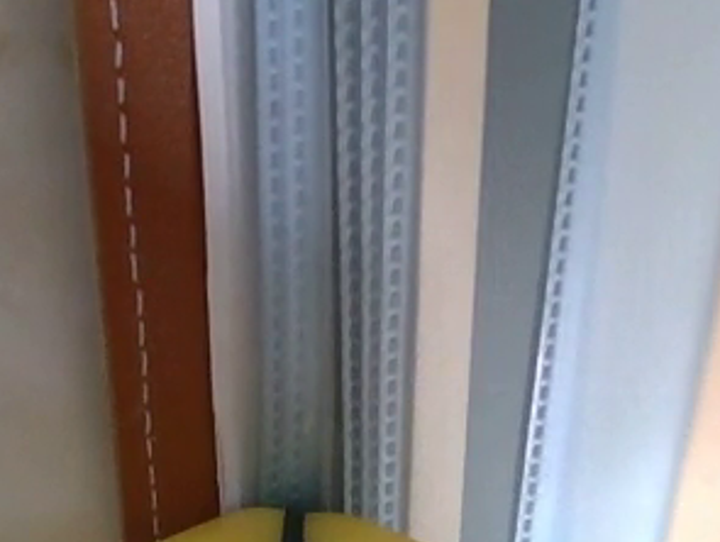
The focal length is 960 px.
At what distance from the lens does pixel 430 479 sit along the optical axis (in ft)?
0.295

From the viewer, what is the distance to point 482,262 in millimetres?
83

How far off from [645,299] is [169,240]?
44 millimetres

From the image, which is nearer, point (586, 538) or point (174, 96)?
point (174, 96)

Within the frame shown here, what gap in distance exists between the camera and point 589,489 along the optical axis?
0.097 metres

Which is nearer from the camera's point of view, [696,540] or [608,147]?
[608,147]

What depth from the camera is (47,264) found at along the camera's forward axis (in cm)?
8.0

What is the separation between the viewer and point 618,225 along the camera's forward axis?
8.7 cm

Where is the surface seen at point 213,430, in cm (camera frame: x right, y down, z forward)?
(-1.3, 1.4, 8.4)

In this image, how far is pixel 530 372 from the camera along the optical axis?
0.292 feet

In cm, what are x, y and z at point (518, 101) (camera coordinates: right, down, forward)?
(1.3, -1.4, 7.8)

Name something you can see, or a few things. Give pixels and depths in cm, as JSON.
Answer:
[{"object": "fanned plastic sleeves", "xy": [325, 152], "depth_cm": 7.7}]

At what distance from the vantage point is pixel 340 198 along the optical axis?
0.257ft

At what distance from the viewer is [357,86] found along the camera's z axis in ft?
0.244

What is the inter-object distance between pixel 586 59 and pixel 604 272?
20 mm
